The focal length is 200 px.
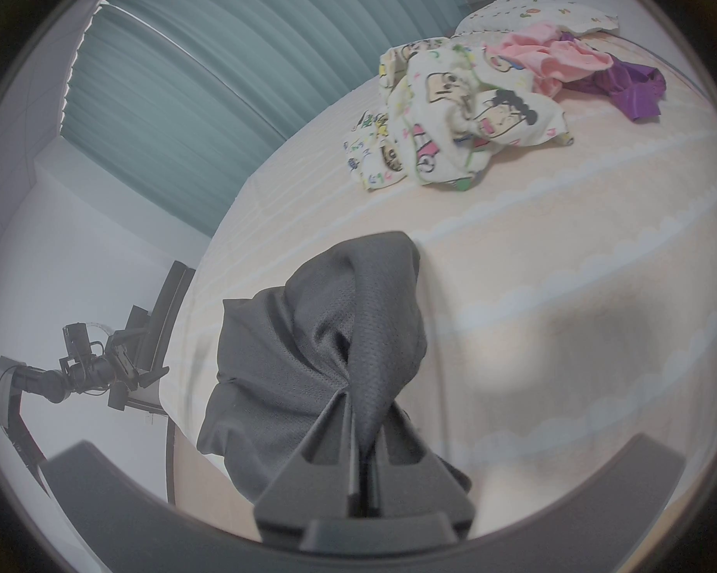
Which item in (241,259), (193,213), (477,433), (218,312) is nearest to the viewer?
(477,433)

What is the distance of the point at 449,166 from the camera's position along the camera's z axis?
13.6 centimetres

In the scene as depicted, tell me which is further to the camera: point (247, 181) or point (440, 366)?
point (247, 181)

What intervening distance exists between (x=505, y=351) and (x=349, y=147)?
0.357 metres

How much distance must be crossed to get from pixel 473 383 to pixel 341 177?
0.316 meters

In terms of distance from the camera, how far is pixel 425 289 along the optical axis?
13.9cm

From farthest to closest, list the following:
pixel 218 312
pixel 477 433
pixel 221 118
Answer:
1. pixel 221 118
2. pixel 218 312
3. pixel 477 433

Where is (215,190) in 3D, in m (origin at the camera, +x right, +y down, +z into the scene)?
(-1.390, -0.932, 1.569)

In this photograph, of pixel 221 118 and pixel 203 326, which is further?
pixel 221 118

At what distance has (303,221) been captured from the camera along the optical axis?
11.80 inches

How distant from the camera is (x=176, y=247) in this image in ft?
5.629

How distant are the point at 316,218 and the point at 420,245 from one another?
0.178m

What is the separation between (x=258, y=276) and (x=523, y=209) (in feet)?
1.164

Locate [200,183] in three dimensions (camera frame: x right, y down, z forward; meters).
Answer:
(-1.511, -0.981, 1.471)

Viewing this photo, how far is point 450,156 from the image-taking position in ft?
0.416

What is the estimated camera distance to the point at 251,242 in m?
0.415

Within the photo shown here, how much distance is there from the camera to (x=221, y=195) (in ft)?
5.351

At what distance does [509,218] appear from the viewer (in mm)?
120

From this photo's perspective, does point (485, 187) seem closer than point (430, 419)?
No

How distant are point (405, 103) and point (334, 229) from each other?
6.65 inches

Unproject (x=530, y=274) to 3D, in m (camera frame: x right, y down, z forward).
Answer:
(0.106, -0.007, 0.100)

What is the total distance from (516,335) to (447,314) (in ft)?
0.145

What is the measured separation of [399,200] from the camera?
0.634 ft
